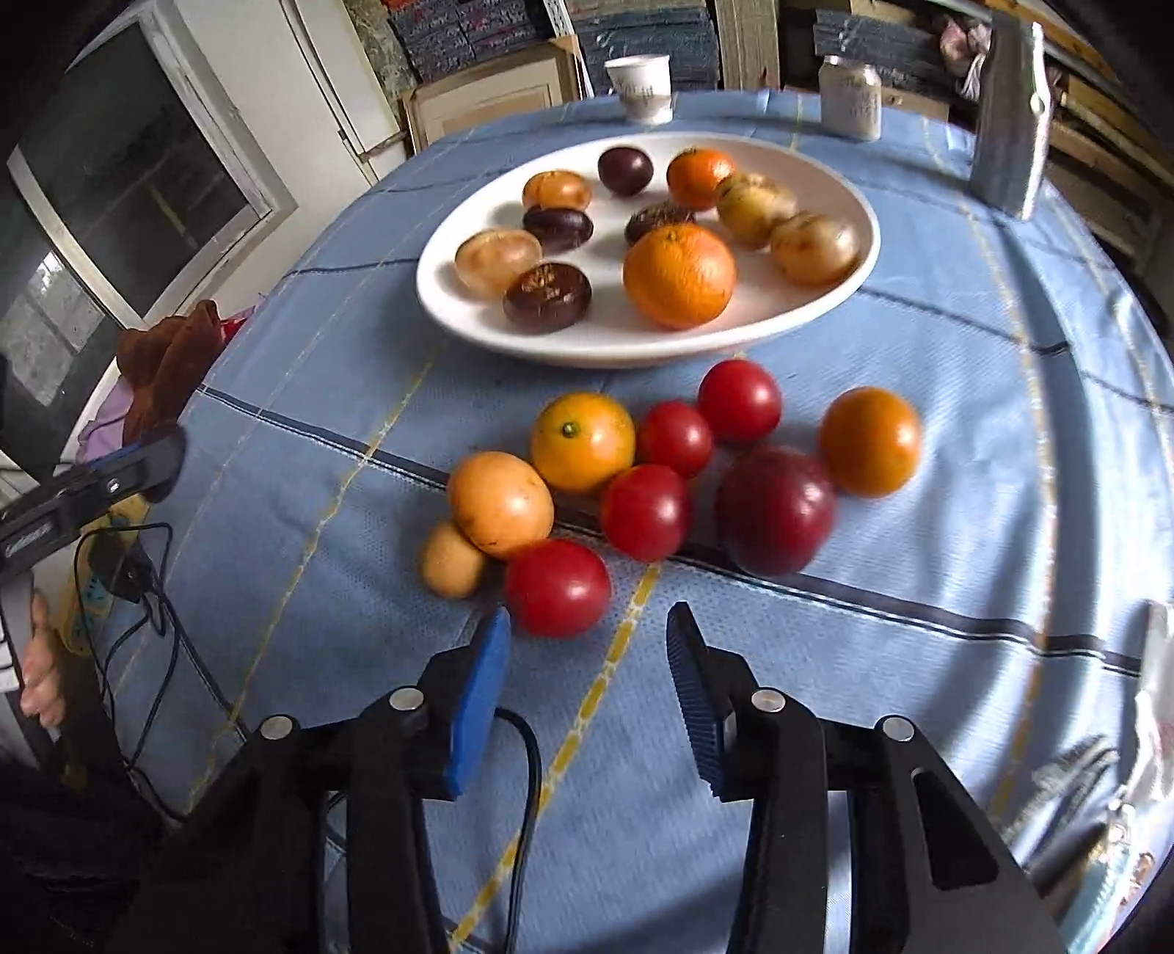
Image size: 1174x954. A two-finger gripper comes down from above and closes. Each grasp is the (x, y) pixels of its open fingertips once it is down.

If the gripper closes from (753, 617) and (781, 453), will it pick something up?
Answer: Yes

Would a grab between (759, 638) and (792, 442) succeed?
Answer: Yes

